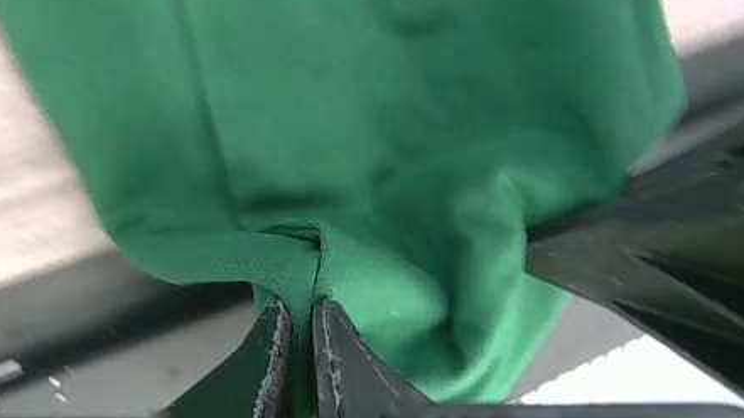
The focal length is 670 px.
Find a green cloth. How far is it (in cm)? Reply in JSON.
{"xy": [328, 58], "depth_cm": 22.6}
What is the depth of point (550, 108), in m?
0.21
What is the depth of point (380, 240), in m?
0.22
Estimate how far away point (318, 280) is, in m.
0.15
